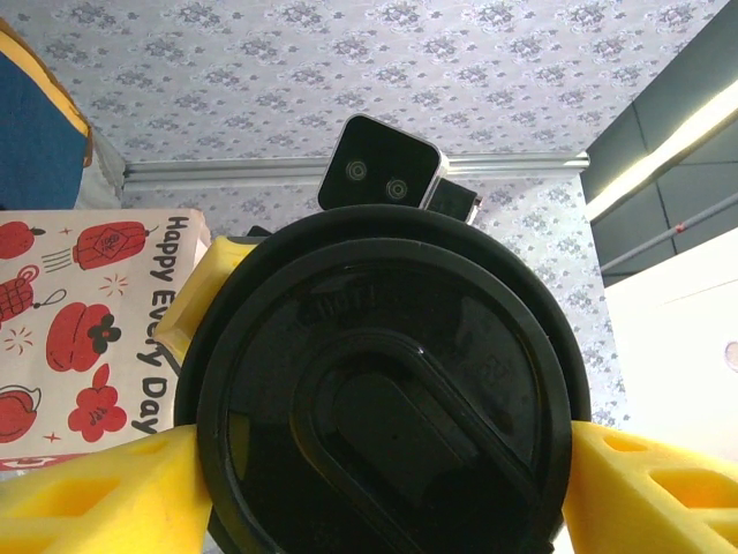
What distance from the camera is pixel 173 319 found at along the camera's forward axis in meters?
0.109

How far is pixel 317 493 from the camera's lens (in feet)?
0.268

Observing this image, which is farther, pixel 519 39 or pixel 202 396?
pixel 519 39

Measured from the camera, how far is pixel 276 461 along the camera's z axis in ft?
0.271

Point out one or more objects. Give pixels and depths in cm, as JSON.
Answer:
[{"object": "round black plastic lid", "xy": [386, 392], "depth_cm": 8.3}]

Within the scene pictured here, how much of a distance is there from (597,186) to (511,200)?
2.818m

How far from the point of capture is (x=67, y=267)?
377 mm

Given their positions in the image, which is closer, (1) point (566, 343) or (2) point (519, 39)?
(1) point (566, 343)

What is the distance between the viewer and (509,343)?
8.6cm

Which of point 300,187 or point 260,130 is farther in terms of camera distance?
point 300,187

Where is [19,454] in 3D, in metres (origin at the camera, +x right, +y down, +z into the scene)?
(-0.255, 0.127, 0.321)

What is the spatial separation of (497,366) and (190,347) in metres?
0.060

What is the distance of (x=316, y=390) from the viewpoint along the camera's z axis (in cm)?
8.3

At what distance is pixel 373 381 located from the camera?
3.29 inches

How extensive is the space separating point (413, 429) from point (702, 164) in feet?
10.783

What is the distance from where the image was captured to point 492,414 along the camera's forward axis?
0.275 feet

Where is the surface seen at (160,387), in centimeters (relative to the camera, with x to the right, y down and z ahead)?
(-16.2, 8.3, 34.1)
